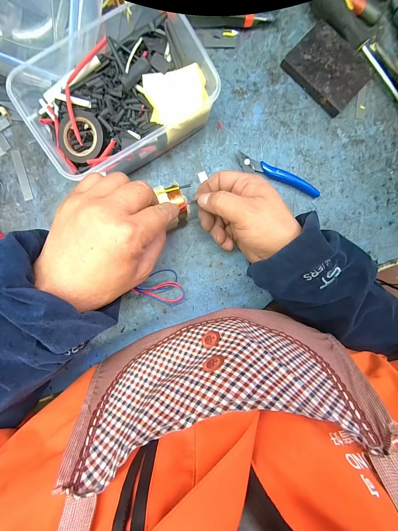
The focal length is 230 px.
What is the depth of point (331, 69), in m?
0.309
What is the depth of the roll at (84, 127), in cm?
26.9
